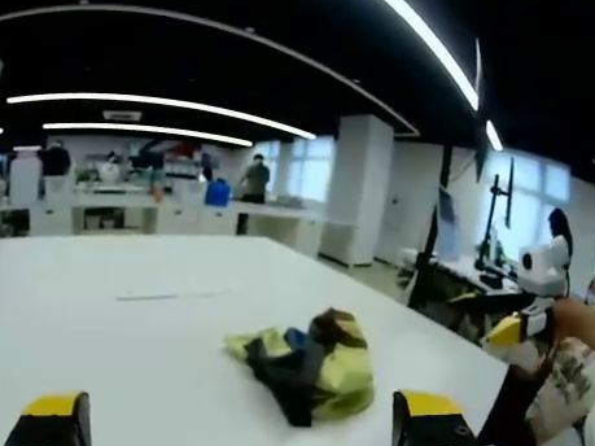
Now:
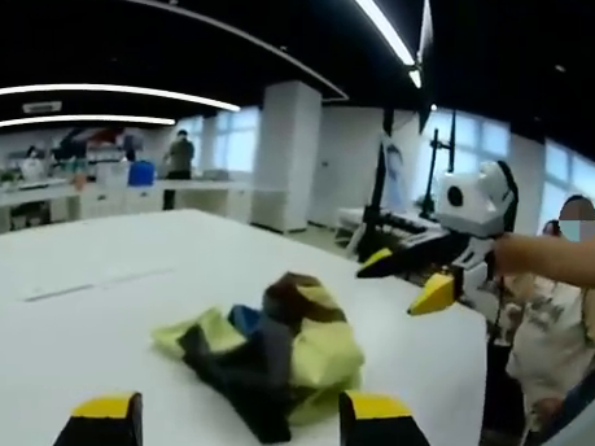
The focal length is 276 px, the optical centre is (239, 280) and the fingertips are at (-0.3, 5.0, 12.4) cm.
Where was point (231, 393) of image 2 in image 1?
[276, 389]
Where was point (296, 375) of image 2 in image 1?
[321, 381]
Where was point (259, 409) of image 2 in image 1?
[293, 401]
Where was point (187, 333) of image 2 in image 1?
[252, 342]
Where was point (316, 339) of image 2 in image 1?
[342, 358]
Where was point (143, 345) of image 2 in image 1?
[215, 347]
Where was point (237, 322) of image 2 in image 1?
[290, 339]
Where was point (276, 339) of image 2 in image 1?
[313, 354]
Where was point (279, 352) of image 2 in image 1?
[313, 363]
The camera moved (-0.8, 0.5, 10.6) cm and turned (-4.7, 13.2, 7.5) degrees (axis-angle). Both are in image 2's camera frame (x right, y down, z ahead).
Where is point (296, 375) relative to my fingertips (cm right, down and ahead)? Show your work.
Same point in image 1: (321, 381)
Lens distortion: too large to triangulate
Depth ≈ 22.0 cm
Right of the camera ≈ 4.8 cm
Down from the camera ≈ 8.0 cm
From the fingertips = (right, down, depth) - fingertips = (4.8, 8.0, 22.0) - (-0.3, 5.0, 12.4) = (5.1, 3.0, 9.6) cm
Between the fingers? no
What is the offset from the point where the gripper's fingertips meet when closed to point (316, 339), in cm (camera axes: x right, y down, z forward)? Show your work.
Same point in image 1: (342, 358)
Lens distortion: too large to triangulate
Depth ≈ 25.0 cm
Right of the camera ≈ 7.4 cm
Down from the camera ≈ 5.6 cm
From the fingertips = (right, down, depth) - fingertips = (7.4, 5.6, 25.0) - (-0.3, 5.0, 12.4) = (7.7, 0.6, 12.6) cm
Between the fingers? no
